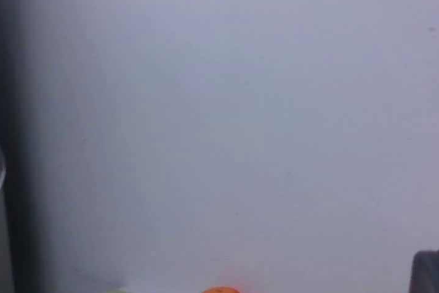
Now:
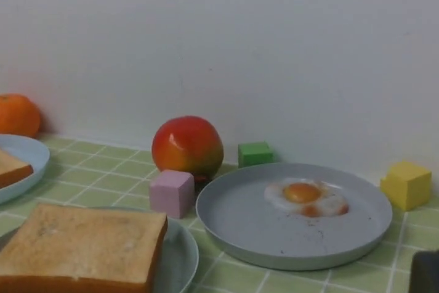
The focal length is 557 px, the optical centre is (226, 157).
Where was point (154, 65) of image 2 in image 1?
[359, 272]
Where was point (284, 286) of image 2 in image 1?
out of view
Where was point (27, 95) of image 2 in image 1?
[237, 288]
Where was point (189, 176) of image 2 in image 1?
out of view
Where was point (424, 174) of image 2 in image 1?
out of view
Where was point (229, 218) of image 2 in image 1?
out of view
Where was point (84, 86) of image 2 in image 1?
[290, 285]
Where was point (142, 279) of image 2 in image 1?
out of view
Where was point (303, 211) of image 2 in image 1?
out of view
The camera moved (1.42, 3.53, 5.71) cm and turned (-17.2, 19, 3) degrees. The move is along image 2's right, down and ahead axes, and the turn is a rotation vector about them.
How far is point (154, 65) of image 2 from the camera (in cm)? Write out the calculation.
Same point in image 1: (359, 272)
Lens distortion: small
With the camera's turn undone = (359, 272) rotated by (17.2, -19, -3) degrees = (171, 99)
Disparity in y = 99 - 65 = 34 px
Pixels from centre = 99 - 157 = -58 px
Depth = (focal length * move down - pixels from centre * move ahead) / disparity = (557 * 3.53 - (-58) * 5.71) / 34 = (1966.21 - (-331.18)) / 34 = 2297.39 / 34 = 67.6 cm
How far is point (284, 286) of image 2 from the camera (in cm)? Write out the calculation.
Same point in image 1: out of view, so can't triangulate
Estimated depth: about 45.6 cm
